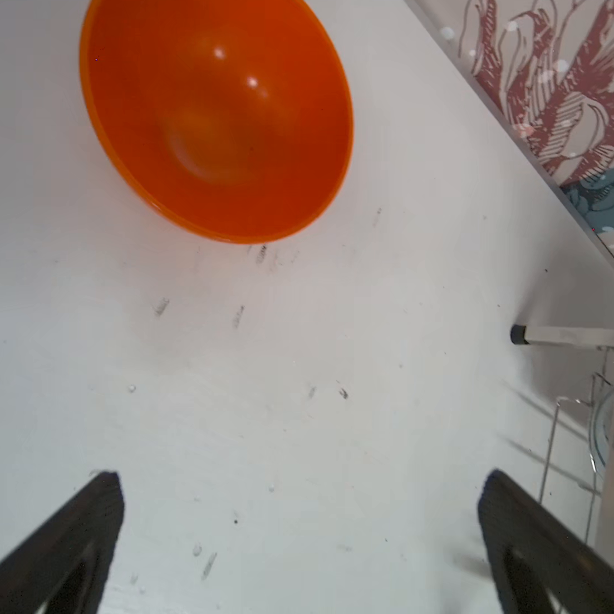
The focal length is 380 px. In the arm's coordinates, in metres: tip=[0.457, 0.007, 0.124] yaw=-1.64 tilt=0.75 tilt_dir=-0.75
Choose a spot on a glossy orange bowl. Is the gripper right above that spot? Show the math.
Glossy orange bowl: at (217, 98)
Where the gripper would land: (183, 401)
Error right in the picture ≈ 0.010 m
Error up in the picture ≈ 0.144 m
Picture right, in the arm's axes = (cos(yaw), sin(yaw)) = (cos(-1.64), sin(-1.64)) = (-0.069, -0.998)
Picture up, in the arm's axes = (-sin(yaw), cos(yaw)) = (0.998, -0.069)
Move = error right × picture right + error up × picture up = 0.010 × (-0.069, -0.998) + 0.144 × (0.998, -0.069) = (0.143, -0.020) m
New position = tip + move = (0.457, 0.007) + (0.143, -0.020) = (0.600, -0.013) m
Distance to move = √(0.143² + (-0.020)²) = 0.144 m
Lined up (within 0.02 m)? 0.144 ≥ 0.02, so no
